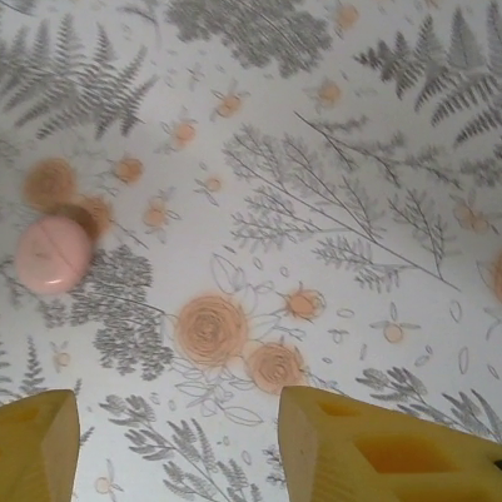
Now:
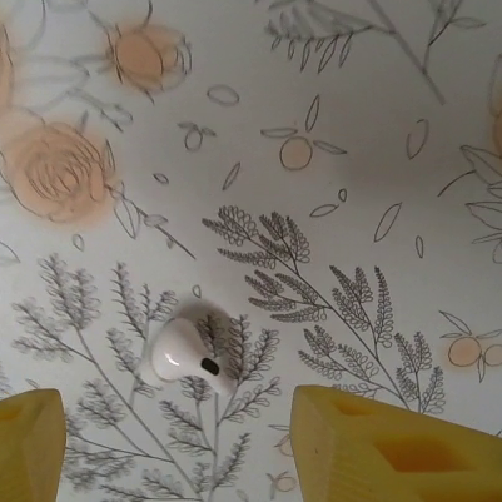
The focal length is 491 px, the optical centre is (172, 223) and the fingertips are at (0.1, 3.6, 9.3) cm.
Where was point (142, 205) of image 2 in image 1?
[321, 377]
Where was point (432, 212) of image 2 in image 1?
[488, 349]
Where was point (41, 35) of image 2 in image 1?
[256, 306]
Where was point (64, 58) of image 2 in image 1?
[268, 313]
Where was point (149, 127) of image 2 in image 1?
[314, 335]
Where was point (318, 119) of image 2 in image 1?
[397, 313]
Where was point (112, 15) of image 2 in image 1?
[285, 290]
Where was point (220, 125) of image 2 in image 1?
[349, 327]
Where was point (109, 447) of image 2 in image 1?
out of view
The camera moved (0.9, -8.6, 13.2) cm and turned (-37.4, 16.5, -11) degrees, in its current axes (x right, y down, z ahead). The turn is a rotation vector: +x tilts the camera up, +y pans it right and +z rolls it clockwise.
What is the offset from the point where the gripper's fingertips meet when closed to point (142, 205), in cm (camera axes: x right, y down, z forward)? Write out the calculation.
In image 1: (321, 377)
Lens distortion: small
With the camera's turn undone = (321, 377) rotated by (37.4, -16.5, 11) degrees = (172, 56)
Shift in y = 56 - 205 = -149 px
Pixels from centre = 56 - 223 = -167 px
Depth = (focal length * move down - pixels from centre * move ahead) / shift = (491 * (-8.6) - (-167) * 13.2) / (-149) = (-4222.6 - (-2204.4)) / (-149) = -2018.2 / (-149) = 13.5 cm
Right of the camera = (x - centre x) * depth / focal length = (142 - 172) * 13.5 / 491 = -0.8 cm
Down from the camera = (y - centre y) * depth / focal length = (205 - 223) * 13.5 / 491 = -0.5 cm
From the fingertips = (right, down, depth) - fingertips = (-0.8, -0.5, 13.5) - (0.1, 3.6, 9.3) = (-0.9, -4.1, 4.2) cm
If I closed now, would that point be between the fingertips? no
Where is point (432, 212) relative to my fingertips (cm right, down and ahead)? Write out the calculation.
In image 1: (488, 349)
Lens distortion: small
With the camera's turn undone = (488, 349) rotated by (37.4, -16.5, 11) degrees = (321, 61)
Shift in y = 61 - 212 = -151 px
Pixels from centre = 61 - 223 = -162 px
Depth = (focal length * move down - pixels from centre * move ahead) / shift = (491 * (-8.6) - (-162) * 13.2) / (-151) = (-4222.6 - (-2138.4)) / (-151) = -2084.2 / (-151) = 13.8 cm
Right of the camera = (x - centre x) * depth / focal length = (432 - 172) * 13.8 / 491 = 7.3 cm
Down from the camera = (y - centre y) * depth / focal length = (212 - 223) * 13.8 / 491 = -0.3 cm
From the fingertips = (right, down, depth) - fingertips = (7.3, -0.3, 13.8) - (0.1, 3.6, 9.3) = (7.2, -3.9, 4.5) cm
If I closed now, would that point be between the fingertips? no
